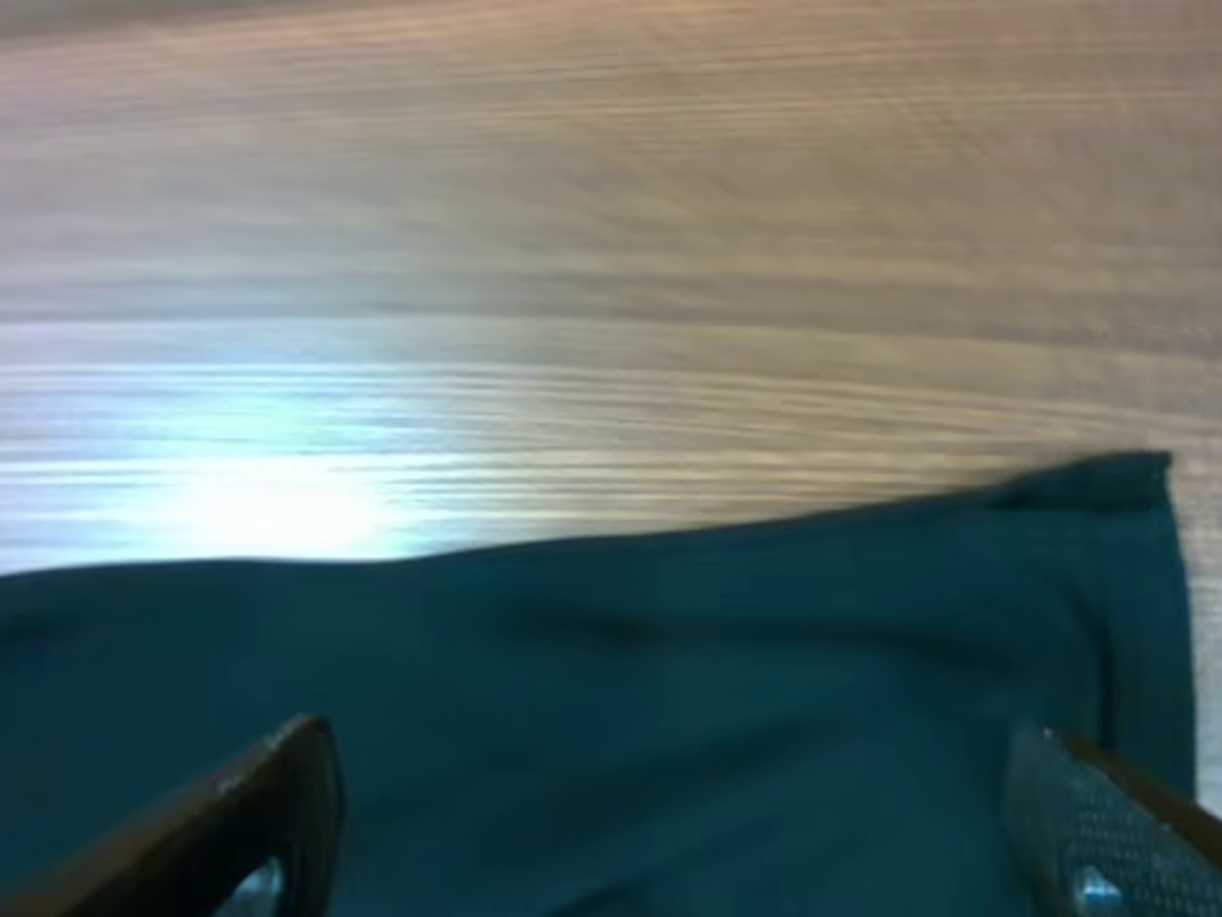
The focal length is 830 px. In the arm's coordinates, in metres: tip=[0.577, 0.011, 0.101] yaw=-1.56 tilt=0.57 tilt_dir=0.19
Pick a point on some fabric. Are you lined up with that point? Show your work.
Fabric: at (675, 724)
Spot straight below the gripper: (747, 658)
Error right in the picture: about -0.017 m
Error up in the picture: about -0.016 m
Picture right, in the arm's axes = (cos(yaw), sin(yaw)) = (cos(-1.56), sin(-1.56)) = (0.011, -1.000)
Picture up, in the arm's axes = (-sin(yaw), cos(yaw)) = (1.000, 0.011)
Move = error right * picture right + error up * picture up = -0.017 * (0.011, -1.000) + (-0.016) * (1.000, 0.011) = (-0.016, 0.017) m
Target = tip + move = (0.577, 0.011) + (-0.016, 0.017) = (0.561, 0.028) m
Length of the move = sqrt((-0.016)^2 + 0.017^2) = 0.023 m
Lined up (within 0.02 m)? 0.023 >= 0.02, so no
